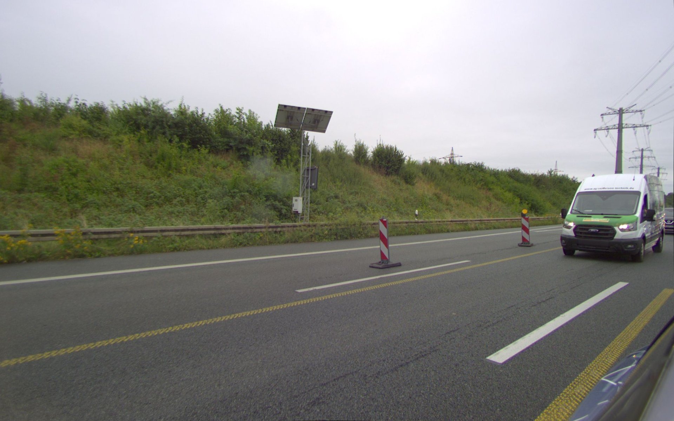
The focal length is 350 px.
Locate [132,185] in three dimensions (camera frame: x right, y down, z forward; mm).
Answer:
(-9193, -910, 15985)

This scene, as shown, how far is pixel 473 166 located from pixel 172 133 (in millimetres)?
38422

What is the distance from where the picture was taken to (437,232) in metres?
20.6

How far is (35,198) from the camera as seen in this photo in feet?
43.9

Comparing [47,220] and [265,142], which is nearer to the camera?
[47,220]

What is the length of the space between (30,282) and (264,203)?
12097mm

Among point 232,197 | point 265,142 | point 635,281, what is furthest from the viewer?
point 265,142

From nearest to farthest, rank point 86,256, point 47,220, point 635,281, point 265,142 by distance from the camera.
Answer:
1. point 635,281
2. point 86,256
3. point 47,220
4. point 265,142

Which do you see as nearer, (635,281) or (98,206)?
(635,281)

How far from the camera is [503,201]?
136ft

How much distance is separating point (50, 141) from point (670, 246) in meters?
26.6

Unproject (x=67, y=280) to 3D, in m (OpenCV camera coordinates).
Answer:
(-5.21, 1.39, 6.85)

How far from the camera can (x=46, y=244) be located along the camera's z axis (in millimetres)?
9761

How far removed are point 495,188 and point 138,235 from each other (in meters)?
41.9

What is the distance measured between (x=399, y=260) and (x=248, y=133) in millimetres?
16278

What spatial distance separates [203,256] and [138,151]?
11673 mm

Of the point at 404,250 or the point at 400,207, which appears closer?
the point at 404,250

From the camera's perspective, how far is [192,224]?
13515mm

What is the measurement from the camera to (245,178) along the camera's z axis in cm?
1997

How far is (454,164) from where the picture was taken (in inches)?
1719

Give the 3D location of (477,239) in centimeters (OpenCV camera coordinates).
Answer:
(686, 149, 1649)

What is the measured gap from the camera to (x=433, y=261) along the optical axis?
958cm

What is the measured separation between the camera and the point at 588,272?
26.5ft
